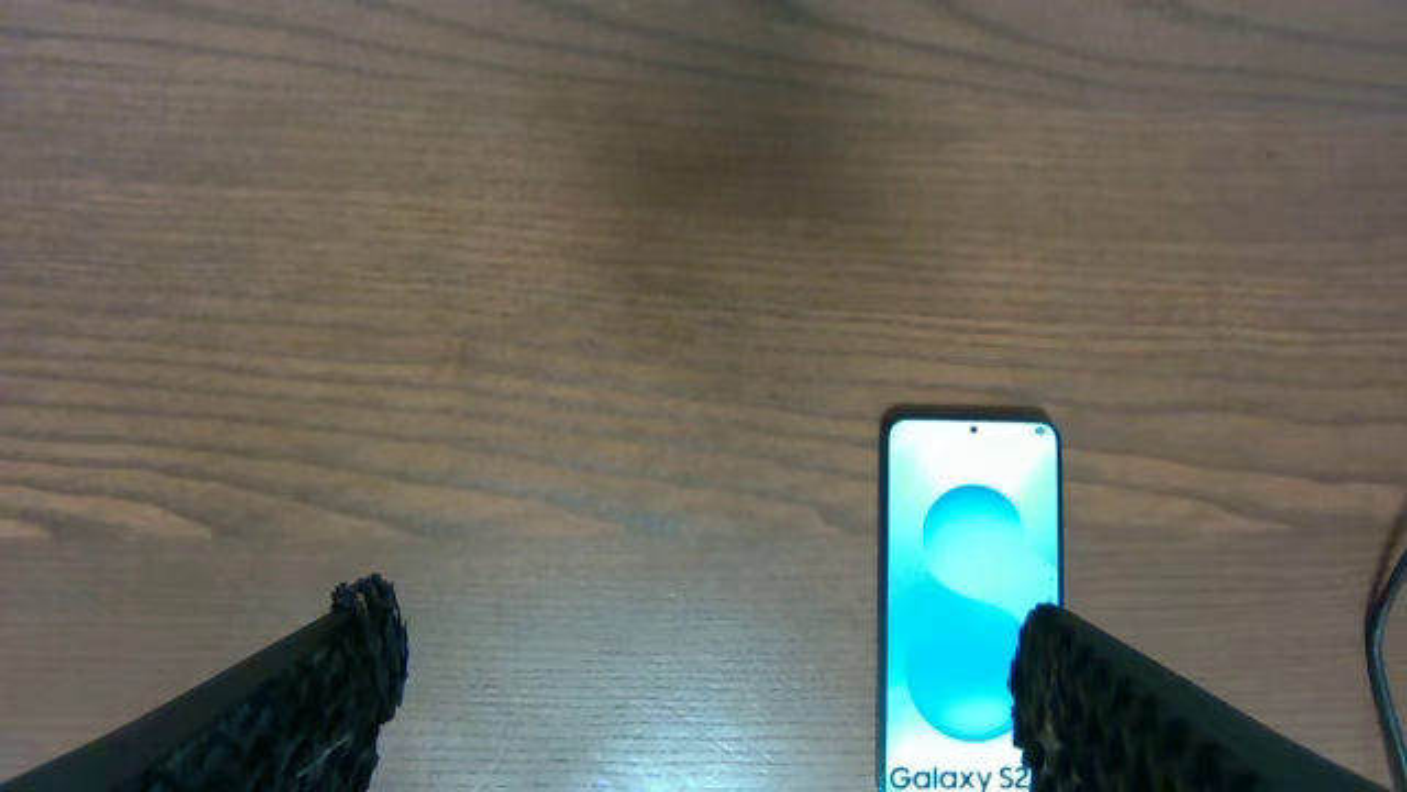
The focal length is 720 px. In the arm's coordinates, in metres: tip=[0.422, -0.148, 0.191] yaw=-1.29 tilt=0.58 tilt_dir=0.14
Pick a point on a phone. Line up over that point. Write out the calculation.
Phone: at (970, 595)
Spot straight below the gripper: (660, 538)
Offset right in the picture ≈ 0.124 m
Offset up in the picture ≈ -0.022 m
Picture right, in the arm's axes = (cos(yaw), sin(yaw)) = (cos(-1.29), sin(-1.29)) = (0.277, -0.961)
Picture up, in the arm's axes = (-sin(yaw), cos(yaw)) = (0.961, 0.277)
Move = offset right × picture right + offset up × picture up = 0.124 × (0.277, -0.961) + (-0.022) × (0.961, 0.277) = (0.013, -0.125) m
Target = tip + move = (0.422, -0.148) + (0.013, -0.125) = (0.435, -0.273) m
Distance to move = √(0.013² + (-0.125)²) = 0.126 m
Already lined up (within 0.02 m)? 0.126 ≥ 0.02, so no
